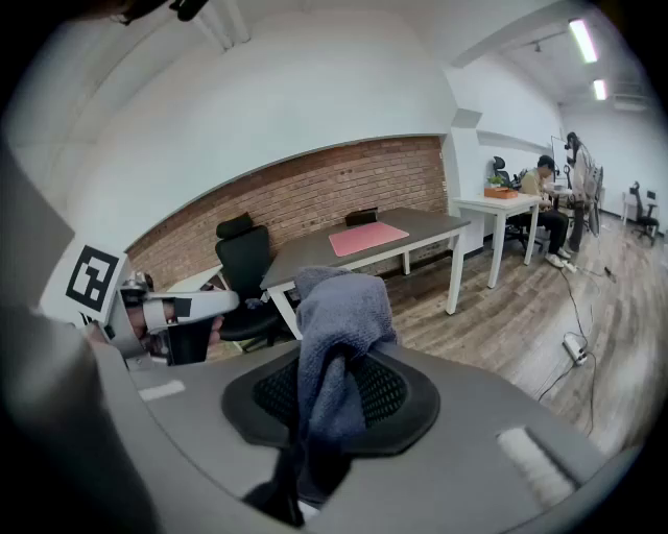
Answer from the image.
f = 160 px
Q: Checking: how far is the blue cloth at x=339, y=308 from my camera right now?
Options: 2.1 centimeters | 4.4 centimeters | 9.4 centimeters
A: 9.4 centimeters
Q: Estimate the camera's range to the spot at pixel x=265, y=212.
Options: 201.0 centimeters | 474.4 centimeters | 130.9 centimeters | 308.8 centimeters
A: 130.9 centimeters
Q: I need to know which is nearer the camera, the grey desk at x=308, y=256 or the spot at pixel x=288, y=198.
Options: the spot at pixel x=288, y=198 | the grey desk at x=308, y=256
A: the grey desk at x=308, y=256
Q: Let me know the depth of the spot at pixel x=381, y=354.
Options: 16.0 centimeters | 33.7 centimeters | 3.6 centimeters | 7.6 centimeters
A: 7.6 centimeters
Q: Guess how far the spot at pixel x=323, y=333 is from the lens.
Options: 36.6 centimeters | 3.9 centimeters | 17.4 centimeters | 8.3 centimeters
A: 8.3 centimeters
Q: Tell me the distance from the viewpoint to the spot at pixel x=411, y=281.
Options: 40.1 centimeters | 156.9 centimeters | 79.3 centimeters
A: 156.9 centimeters
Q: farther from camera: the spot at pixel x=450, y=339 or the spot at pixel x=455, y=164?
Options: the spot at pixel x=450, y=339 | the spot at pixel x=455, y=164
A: the spot at pixel x=455, y=164
